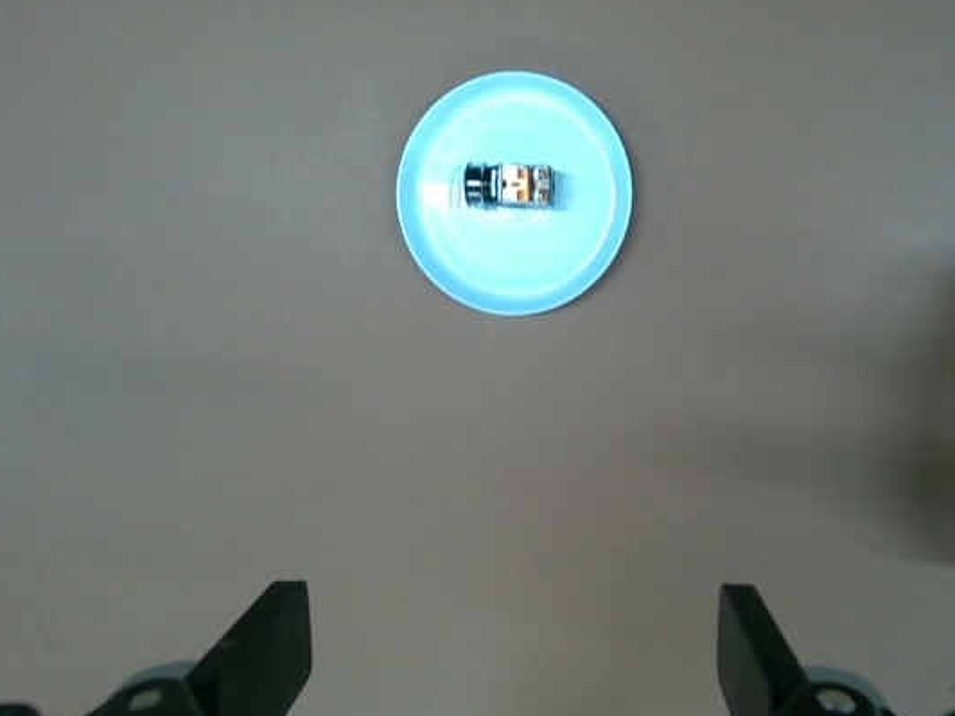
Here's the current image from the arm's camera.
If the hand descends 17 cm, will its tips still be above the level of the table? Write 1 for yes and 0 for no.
1
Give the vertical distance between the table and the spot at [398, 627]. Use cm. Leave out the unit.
0.0
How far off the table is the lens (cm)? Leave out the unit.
56.5
